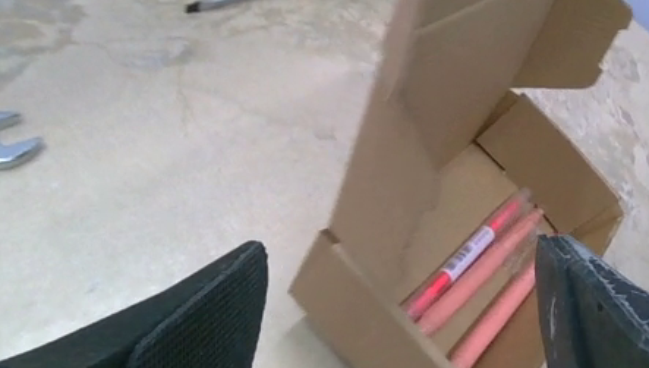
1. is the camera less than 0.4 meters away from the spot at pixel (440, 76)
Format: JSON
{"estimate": true}
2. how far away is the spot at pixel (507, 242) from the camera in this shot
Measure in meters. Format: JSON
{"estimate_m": 0.370}
